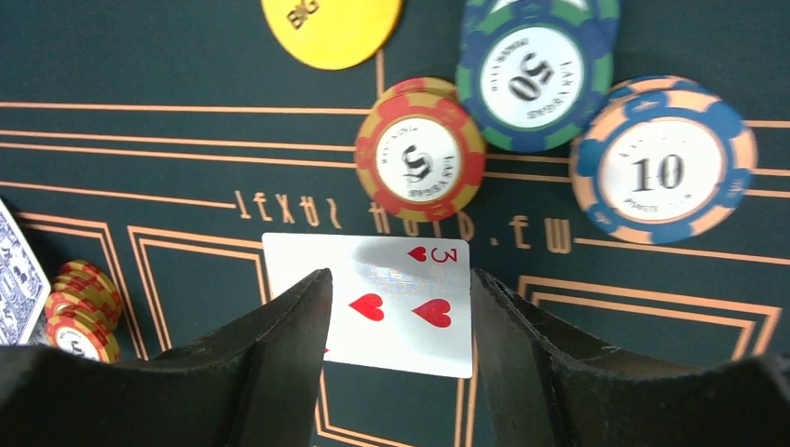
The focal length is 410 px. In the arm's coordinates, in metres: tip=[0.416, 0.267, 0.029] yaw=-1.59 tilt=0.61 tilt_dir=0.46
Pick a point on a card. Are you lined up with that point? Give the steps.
Card: pixel (401, 309)
Going straight down, the gripper lands at: (407, 286)
Offset right in the picture ≈ -0.003 m
Offset up in the picture ≈ -0.011 m
Picture right, in the arm's axes = (cos(yaw), sin(yaw)) = (cos(-1.59), sin(-1.59)) = (-0.019, -1.000)
Picture up, in the arm's axes = (-sin(yaw), cos(yaw)) = (1.000, -0.019)
Move = offset right × picture right + offset up × picture up = -0.003 × (-0.019, -1.000) + (-0.011) × (1.000, -0.019) = (-0.011, 0.003) m
Goal = tip + move = (0.416, 0.267) + (-0.011, 0.003) = (0.405, 0.270) m
Length of the move = √((-0.011)² + 0.003²) = 0.011 m
Lined up (within 0.02 m)? 0.011 < 0.02, so yes
